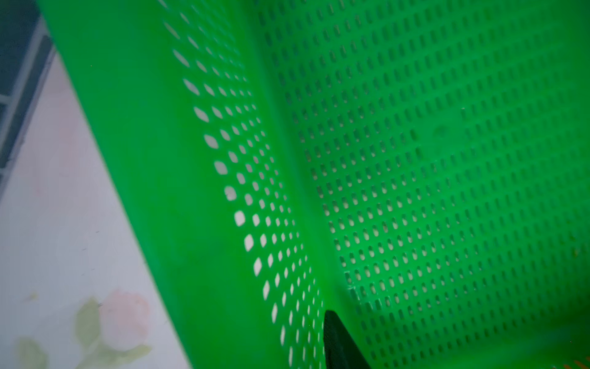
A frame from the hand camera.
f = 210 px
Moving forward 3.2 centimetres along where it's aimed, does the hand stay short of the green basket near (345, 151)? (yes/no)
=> Yes
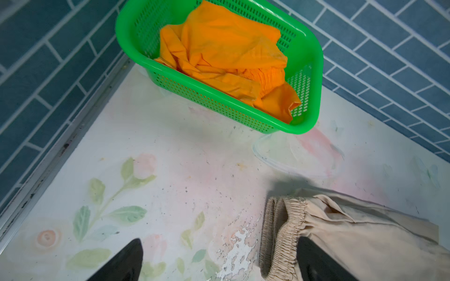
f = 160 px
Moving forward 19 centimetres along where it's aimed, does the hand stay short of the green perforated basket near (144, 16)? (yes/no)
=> Yes
